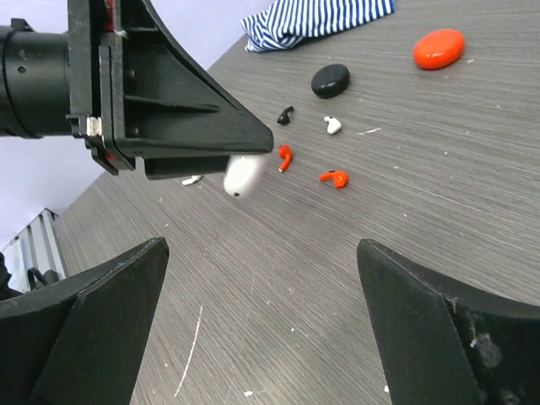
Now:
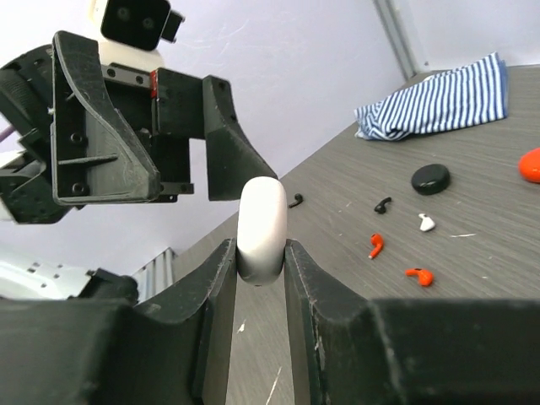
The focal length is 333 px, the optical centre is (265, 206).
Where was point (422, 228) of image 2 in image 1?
[329, 131]
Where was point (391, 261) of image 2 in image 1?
[302, 170]
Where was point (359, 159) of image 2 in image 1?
[253, 74]
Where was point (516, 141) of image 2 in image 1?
[406, 33]
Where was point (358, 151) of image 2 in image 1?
[250, 65]
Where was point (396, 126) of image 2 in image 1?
[288, 31]
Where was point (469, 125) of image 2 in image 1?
[360, 23]
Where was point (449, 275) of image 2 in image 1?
[362, 172]
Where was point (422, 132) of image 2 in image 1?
[315, 34]
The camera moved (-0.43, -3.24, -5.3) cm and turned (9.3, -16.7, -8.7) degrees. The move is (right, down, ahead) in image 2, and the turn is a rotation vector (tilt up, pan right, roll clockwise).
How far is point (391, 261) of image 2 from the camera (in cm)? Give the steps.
Same point in image 1: (302, 170)
Lens distortion: small
Without the rotation = (302, 170) rotated by (-9.3, 16.7, 8.7) degrees = (407, 238)
Parallax in y = 238 - 261 = -23 px
Pixels from centre = 238 - 206 = 32 px
Depth = (focal length * move down - pixels from centre * move ahead) / parallax = (333 * (-3.24) - 32 * (-5.3)) / (-23) = (-1078.92 - (-169.6)) / (-23) = -909.32 / (-23) = 39.5 cm
